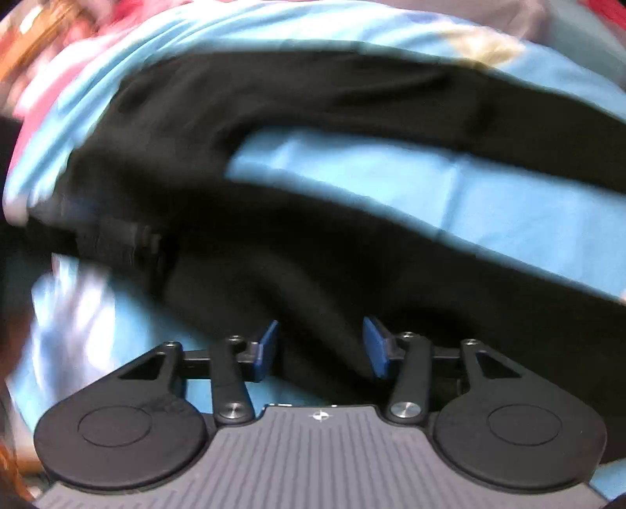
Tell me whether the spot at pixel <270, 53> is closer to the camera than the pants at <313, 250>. no
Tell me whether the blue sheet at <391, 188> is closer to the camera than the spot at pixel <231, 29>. yes
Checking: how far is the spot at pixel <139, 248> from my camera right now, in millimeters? 177 millimeters from the camera.
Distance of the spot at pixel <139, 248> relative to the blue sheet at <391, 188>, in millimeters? Best guess: 197 millimeters.
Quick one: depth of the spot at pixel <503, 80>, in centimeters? That's 22.9 centimeters.
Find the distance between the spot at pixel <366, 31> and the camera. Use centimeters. The depth is 27.6 centimeters.
